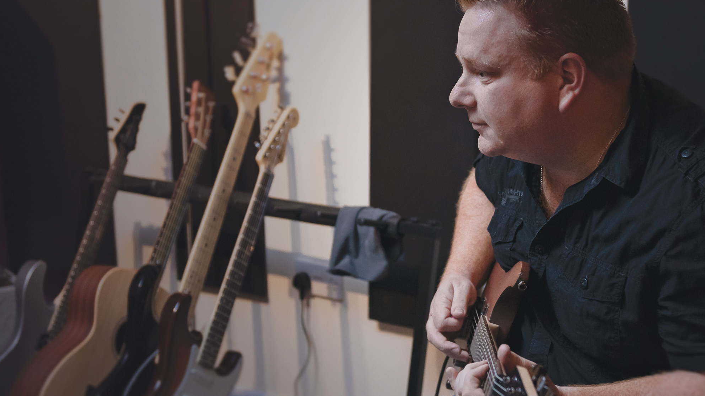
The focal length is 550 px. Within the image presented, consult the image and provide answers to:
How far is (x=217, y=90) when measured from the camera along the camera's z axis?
186 cm

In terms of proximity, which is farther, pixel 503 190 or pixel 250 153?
pixel 250 153

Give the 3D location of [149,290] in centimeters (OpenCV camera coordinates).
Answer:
(-54, 25, 151)

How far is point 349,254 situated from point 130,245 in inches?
40.5

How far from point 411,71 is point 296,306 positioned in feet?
2.88

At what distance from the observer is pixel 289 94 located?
5.76 ft

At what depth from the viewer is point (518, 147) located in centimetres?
94

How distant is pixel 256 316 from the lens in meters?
1.98

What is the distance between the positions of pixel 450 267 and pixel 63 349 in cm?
106

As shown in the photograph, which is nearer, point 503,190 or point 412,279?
point 503,190

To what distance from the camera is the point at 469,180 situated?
1.32 m

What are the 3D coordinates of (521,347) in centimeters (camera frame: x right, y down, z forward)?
(33, 29, 107)

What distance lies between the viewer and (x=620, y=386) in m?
0.81

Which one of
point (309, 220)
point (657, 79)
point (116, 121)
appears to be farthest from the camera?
point (116, 121)

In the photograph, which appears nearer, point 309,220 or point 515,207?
point 515,207

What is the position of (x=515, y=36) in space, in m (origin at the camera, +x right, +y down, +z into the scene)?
(0.26, -0.26, 0.87)

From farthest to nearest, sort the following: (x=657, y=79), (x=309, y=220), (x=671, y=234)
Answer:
(x=309, y=220) > (x=657, y=79) > (x=671, y=234)

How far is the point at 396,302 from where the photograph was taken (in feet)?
5.42

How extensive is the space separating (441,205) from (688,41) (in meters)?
0.72

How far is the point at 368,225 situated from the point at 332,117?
39 cm

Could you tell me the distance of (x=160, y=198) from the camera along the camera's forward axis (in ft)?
6.34

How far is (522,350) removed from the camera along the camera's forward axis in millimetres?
1063

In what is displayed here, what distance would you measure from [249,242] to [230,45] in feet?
2.26
